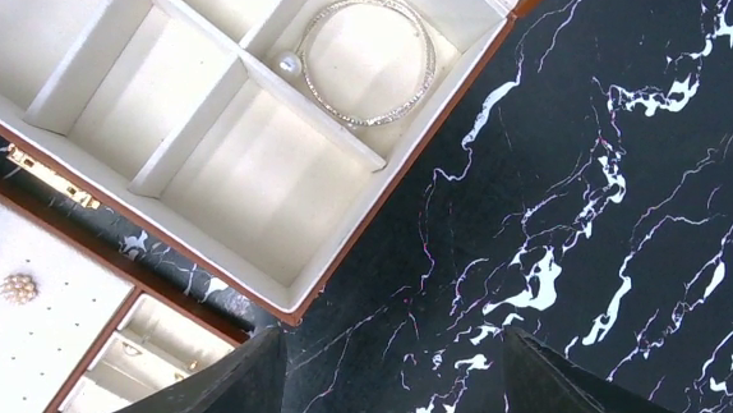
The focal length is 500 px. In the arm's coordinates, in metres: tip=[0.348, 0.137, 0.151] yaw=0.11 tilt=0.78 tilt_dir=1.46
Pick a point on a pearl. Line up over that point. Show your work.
Pearl: at (287, 64)
Where the gripper would land: (343, 279)
Error right in the picture ≈ -0.027 m
Error up in the picture ≈ 0.112 m
Picture right, in the arm's axes = (cos(yaw), sin(yaw)) = (cos(0.11), sin(0.11)) = (0.994, 0.110)
Picture up, in the arm's axes = (-sin(yaw), cos(yaw)) = (-0.110, 0.994)
Move = error right × picture right + error up × picture up = -0.027 × (0.994, 0.110) + 0.112 × (-0.110, 0.994) = (-0.039, 0.108) m
Goal = tip + move = (0.348, 0.137) + (-0.039, 0.108) = (0.309, 0.245) m
Length of the move = √((-0.039)² + 0.108²) = 0.115 m
Lined up before moving (within 0.02 m)? 0.115 ≥ 0.02, so no
